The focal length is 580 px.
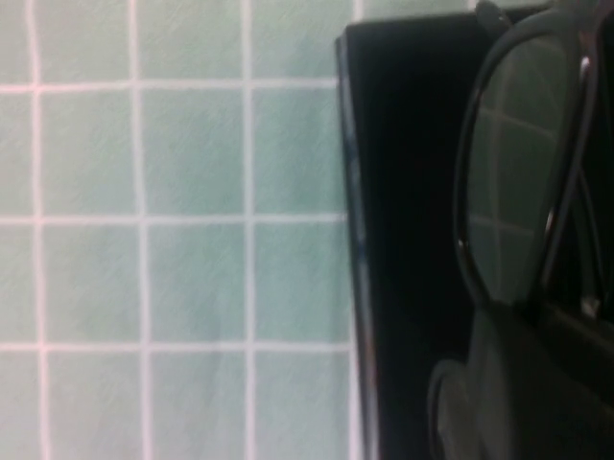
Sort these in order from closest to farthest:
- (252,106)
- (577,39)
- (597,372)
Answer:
(597,372) < (577,39) < (252,106)

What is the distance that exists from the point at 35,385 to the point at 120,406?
34mm

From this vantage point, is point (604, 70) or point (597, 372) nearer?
point (597, 372)

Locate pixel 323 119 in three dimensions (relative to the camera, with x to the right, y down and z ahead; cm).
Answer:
(0.9, -4.3, 20.9)

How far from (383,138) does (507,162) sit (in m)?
0.038

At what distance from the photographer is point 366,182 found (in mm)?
178

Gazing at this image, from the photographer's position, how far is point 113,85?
0.210 meters

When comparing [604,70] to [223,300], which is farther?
[223,300]

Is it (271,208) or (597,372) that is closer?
(597,372)

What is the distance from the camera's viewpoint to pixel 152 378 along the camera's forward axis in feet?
0.717

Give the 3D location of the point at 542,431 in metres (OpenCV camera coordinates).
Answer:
(0.031, 0.025, 0.074)

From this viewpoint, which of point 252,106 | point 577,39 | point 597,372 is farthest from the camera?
point 252,106

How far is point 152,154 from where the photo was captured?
0.696 ft

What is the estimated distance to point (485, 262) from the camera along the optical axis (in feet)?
0.599

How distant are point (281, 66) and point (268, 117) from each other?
0.061 feet

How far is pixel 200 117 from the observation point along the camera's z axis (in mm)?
211

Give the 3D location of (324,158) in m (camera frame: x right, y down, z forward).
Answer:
(0.009, -0.028, 0.210)

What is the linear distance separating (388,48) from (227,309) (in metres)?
0.108

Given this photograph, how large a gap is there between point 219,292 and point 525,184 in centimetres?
11.2

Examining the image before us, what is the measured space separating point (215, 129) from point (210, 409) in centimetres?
10.5

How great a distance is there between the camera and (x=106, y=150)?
213mm

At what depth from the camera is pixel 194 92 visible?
210 millimetres

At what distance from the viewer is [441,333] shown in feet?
0.591
